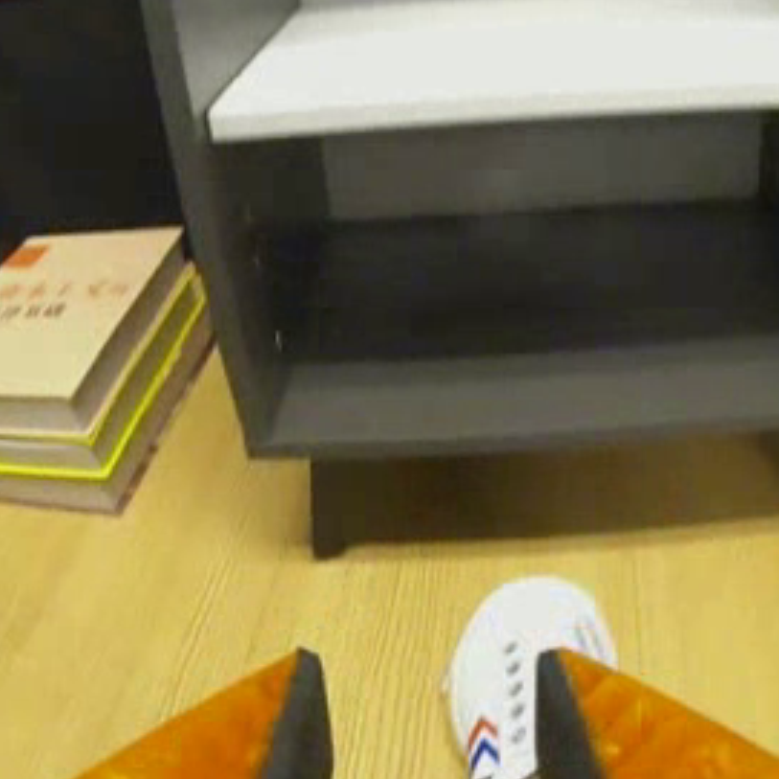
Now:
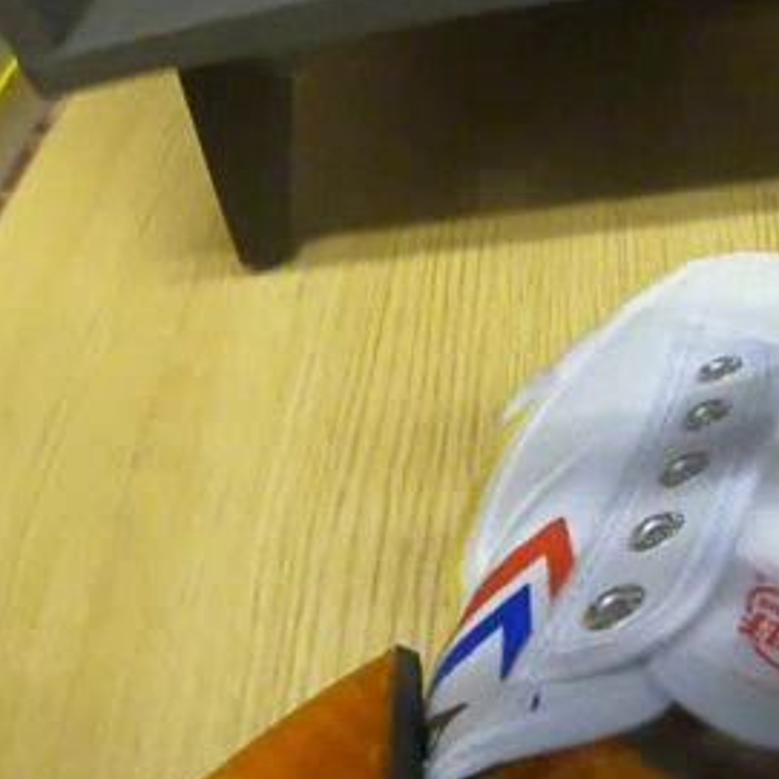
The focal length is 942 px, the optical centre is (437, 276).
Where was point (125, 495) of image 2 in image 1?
[245, 668]
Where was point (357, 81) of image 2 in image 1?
[377, 456]
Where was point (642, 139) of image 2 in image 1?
[538, 506]
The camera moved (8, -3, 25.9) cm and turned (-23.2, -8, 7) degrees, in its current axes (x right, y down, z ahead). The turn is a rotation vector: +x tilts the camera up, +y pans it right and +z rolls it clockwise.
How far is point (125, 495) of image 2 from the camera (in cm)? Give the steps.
Match in image 1: (245, 668)
Lens distortion: too large to triangulate
Depth ≈ 26.8 cm
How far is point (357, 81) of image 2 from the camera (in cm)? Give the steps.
Match in image 1: (377, 456)
Lens distortion: too large to triangulate
Depth ≈ 35.4 cm
